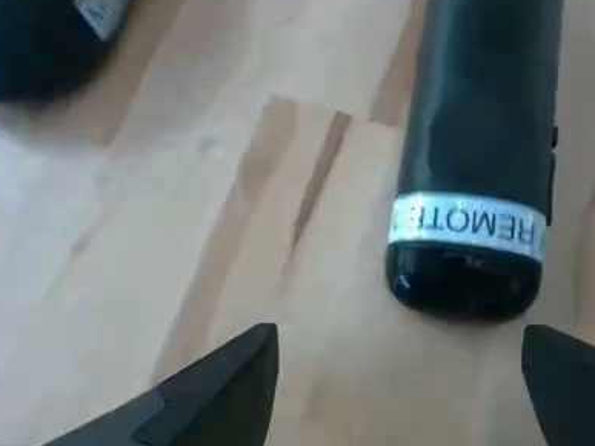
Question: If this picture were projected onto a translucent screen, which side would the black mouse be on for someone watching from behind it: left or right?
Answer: right

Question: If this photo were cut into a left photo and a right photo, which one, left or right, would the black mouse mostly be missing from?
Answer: right

